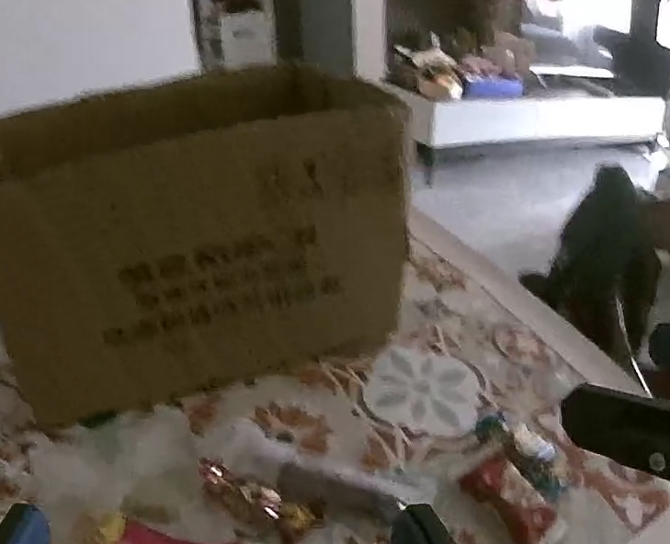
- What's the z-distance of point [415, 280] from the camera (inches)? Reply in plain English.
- The camera is separated from point [415, 280] by 17.0 inches.
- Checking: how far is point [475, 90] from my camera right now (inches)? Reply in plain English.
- The image puts point [475, 90] at a depth of 89.7 inches.
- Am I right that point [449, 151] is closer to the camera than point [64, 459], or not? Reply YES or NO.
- NO
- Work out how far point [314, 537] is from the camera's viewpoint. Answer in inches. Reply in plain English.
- From the viewpoint of this photo, point [314, 537] is 9.6 inches away.
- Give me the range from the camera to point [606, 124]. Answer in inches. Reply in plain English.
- Point [606, 124] has a depth from the camera of 112.2 inches.
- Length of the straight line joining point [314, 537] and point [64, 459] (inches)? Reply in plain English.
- Point [314, 537] and point [64, 459] sit about 5.7 inches from each other.
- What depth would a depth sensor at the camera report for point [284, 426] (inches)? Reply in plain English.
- From the viewpoint of this photo, point [284, 426] is 11.9 inches away.
